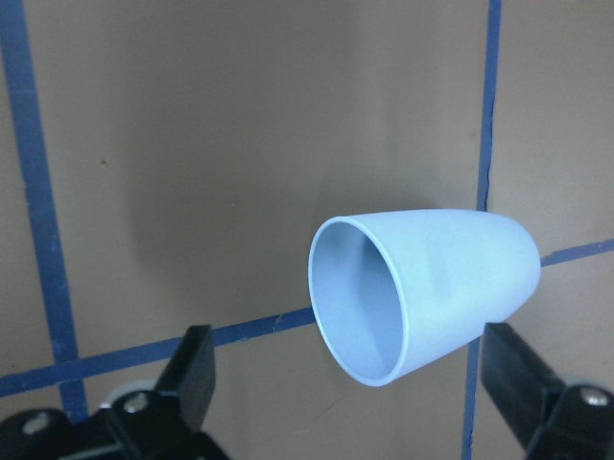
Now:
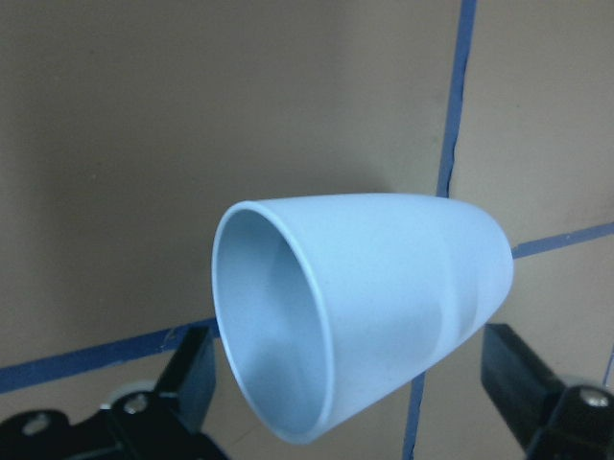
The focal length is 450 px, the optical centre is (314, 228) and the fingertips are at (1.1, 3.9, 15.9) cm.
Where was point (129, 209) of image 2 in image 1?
[252, 226]
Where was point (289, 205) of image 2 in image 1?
[372, 218]
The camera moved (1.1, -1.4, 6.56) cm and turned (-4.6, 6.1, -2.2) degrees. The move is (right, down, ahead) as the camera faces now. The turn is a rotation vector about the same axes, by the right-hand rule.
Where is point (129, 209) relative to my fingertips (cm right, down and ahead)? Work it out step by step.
Same point in image 1: (252, 226)
Lens distortion: small
Corrected for the turn = (252, 226) rotated by (4.6, -6.1, 2.2) degrees = (203, 186)
Disparity in x = 203 − 129 = 74 px
Pixels from centre = 203 − 314 = -111 px
Depth = (focal length × move right − pixels from centre × move ahead) ÷ disparity = (450 × 1.1 − (-111) × 6.56) ÷ 74 = (495 − (-728.16)) ÷ 74 = 1223.16 ÷ 74 = 16.5 cm
Right of the camera = (x − centre x) × depth ÷ focal length = (129 − 314) × 16.5 ÷ 450 = -6.8 cm
Down from the camera = (y − centre y) × depth ÷ focal length = (209 − 228) × 16.5 ÷ 450 = -0.7 cm
From the fingertips = (right, down, depth) − fingertips = (-6.8, -0.7, 16.5) − (1.1, 3.9, 15.9) = (-7.9, -4.6, 0.6) cm
Would the fingertips close on that exact spot? no
